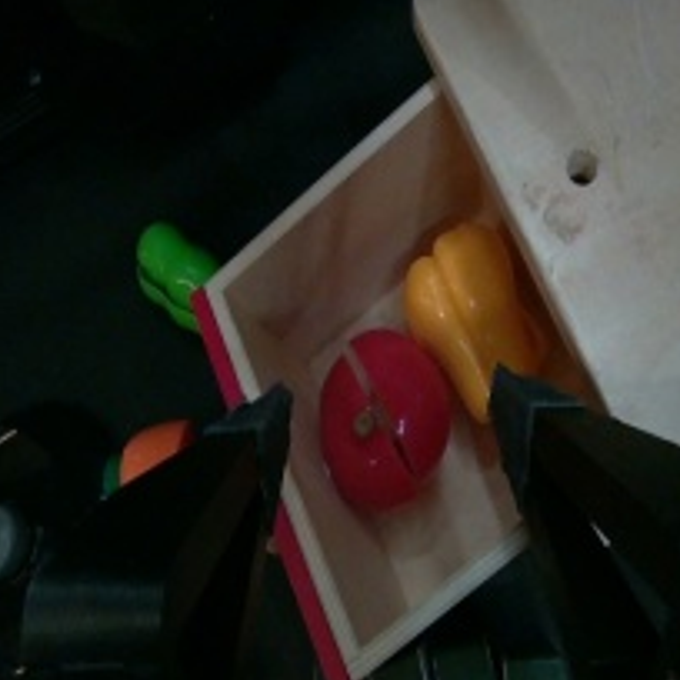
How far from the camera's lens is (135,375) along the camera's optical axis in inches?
8.50

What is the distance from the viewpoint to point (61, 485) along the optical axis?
0.206 metres

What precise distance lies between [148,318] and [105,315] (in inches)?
0.81

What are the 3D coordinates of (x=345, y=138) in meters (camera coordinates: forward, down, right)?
(0.222, -0.064, 0.002)

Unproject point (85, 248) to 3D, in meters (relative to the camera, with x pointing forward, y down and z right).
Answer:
(0.238, -0.031, -0.113)

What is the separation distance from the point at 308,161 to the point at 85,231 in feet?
0.344

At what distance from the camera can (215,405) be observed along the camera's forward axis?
0.675ft

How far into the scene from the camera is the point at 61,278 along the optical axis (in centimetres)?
23.6

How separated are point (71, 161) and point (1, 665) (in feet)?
0.534

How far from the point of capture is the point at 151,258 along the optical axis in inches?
8.02

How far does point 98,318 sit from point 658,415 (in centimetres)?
20.9

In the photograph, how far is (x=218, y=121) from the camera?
23.9 cm

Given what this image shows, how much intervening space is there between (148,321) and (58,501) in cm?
6.1

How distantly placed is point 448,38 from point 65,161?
20.1 centimetres

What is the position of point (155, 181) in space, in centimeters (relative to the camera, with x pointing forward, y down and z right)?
(23.9, -5.3, -8.3)

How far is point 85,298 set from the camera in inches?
9.09

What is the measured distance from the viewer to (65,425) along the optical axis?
0.215 meters

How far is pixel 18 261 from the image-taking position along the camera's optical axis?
245mm
